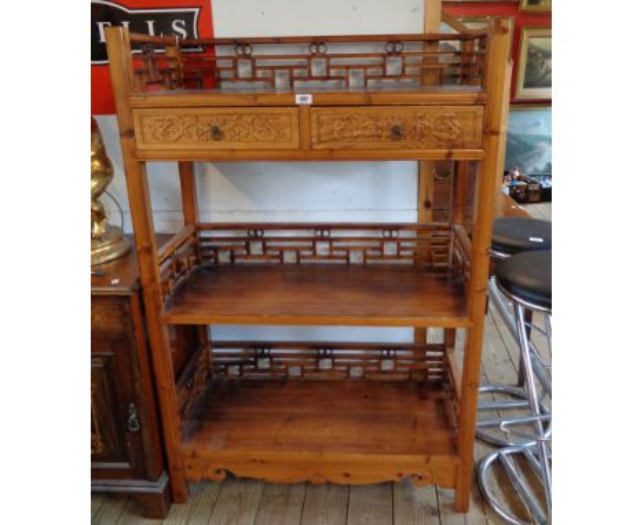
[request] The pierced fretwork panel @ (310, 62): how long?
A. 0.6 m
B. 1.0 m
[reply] B
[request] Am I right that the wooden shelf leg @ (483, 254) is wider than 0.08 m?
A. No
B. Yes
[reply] A
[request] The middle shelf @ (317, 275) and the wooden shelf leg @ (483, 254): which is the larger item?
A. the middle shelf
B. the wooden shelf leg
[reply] B
